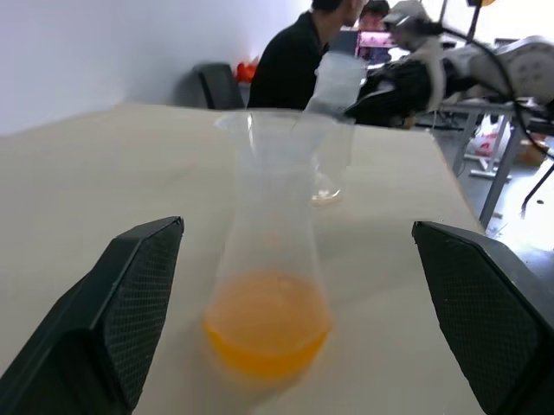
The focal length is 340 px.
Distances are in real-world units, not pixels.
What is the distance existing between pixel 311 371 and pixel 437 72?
1.003 ft

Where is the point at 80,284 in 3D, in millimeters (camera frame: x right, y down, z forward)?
(-36, 14, 63)

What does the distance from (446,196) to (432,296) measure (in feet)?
1.28

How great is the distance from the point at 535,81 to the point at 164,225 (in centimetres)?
41.3

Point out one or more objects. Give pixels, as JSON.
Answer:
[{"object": "bottle", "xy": [269, 260]}, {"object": "person", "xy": [294, 60]}]

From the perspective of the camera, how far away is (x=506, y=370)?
61mm

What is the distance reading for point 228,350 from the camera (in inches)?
7.99

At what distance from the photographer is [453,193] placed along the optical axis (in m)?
0.45

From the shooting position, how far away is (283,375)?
0.647 ft

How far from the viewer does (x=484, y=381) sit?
6.7 centimetres

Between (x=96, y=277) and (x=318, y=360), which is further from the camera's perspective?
(x=318, y=360)

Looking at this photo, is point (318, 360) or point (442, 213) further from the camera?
point (442, 213)

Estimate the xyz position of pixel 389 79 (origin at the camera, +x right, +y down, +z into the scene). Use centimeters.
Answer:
(11.7, -13.4, 34.5)

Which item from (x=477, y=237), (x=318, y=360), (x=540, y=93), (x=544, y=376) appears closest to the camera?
(x=544, y=376)

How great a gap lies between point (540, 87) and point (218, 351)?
0.40m

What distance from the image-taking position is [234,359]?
201 mm

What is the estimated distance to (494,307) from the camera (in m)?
0.06

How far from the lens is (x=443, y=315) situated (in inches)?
3.23
